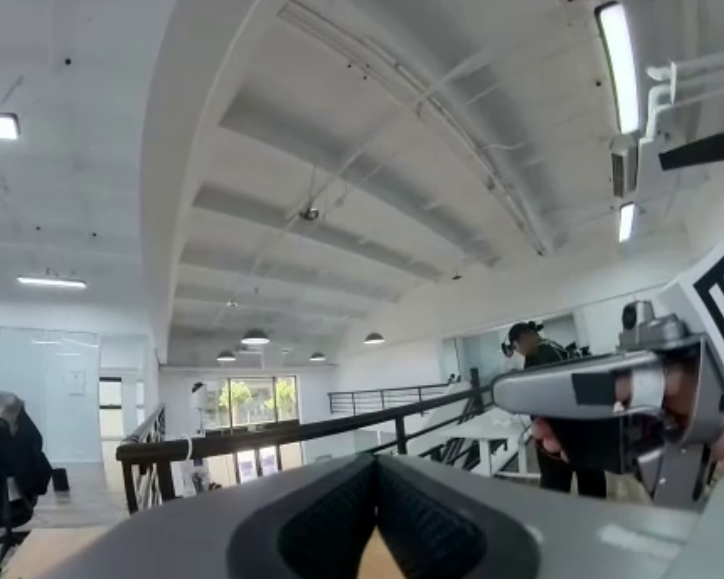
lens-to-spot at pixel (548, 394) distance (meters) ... 0.11
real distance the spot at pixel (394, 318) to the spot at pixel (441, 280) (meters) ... 1.60
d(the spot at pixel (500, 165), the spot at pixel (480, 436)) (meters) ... 2.69
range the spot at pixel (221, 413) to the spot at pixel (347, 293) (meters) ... 4.49
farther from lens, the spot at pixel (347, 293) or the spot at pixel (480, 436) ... spot at pixel (347, 293)
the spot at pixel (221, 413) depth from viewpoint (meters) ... 5.60
